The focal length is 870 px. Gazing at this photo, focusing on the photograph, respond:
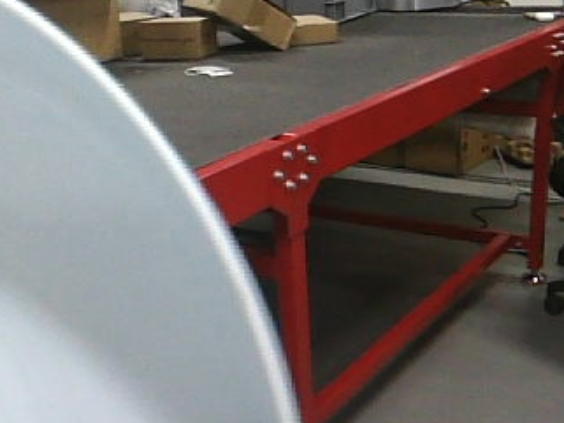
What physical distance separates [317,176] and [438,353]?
100.9 cm

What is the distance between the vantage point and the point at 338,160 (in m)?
1.500

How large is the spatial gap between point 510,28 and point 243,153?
1.321 metres

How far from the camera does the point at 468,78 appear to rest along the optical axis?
1934mm

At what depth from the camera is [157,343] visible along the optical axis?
0.451 feet

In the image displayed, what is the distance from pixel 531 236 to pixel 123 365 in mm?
2530

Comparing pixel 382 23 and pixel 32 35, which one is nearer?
pixel 32 35

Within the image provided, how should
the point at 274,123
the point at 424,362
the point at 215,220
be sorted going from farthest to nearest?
the point at 424,362 → the point at 274,123 → the point at 215,220

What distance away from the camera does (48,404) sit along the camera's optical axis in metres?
0.151

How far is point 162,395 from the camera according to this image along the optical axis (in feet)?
0.455

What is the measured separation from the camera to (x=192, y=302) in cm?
13.1

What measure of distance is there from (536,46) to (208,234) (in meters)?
2.261

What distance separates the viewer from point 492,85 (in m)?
2.052

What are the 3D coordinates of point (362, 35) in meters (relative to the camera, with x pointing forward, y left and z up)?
(2.405, -0.221, 0.478)

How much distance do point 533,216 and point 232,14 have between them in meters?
1.048

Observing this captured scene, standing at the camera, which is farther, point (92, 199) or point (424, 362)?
point (424, 362)

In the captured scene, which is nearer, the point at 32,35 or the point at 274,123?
the point at 32,35

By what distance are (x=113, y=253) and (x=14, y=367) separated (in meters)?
0.032

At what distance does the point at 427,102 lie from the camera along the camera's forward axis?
5.855ft

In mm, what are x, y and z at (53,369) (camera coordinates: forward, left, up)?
(150, 39, -27)

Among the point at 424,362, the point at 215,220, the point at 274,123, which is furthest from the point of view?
the point at 424,362

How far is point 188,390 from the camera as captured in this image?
0.135m

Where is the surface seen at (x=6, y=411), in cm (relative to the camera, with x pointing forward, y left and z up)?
(15.4, 4.9, -3.6)
